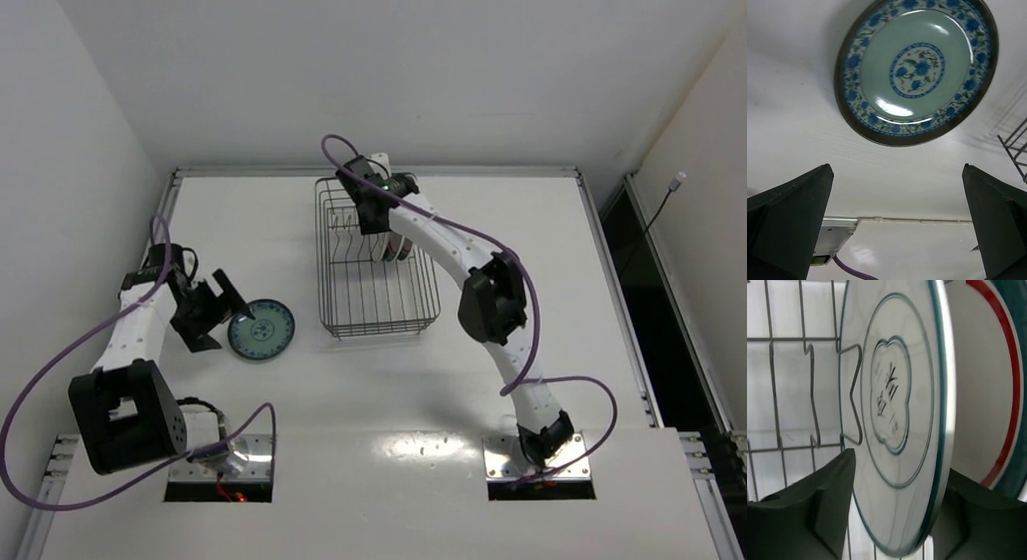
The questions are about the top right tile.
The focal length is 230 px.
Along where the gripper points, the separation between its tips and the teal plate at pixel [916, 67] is 10 centimetres.
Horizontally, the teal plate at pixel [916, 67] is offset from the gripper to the right.
